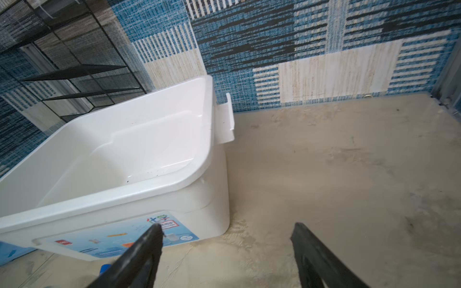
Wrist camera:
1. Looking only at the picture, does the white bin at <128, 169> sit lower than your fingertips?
Nope.
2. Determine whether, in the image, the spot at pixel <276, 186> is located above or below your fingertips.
Above.
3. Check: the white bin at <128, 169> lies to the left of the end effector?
Yep.
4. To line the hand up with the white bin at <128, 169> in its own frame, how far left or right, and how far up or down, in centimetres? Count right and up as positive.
[-25.5, -16.4]
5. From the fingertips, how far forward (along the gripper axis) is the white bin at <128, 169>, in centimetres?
29.0
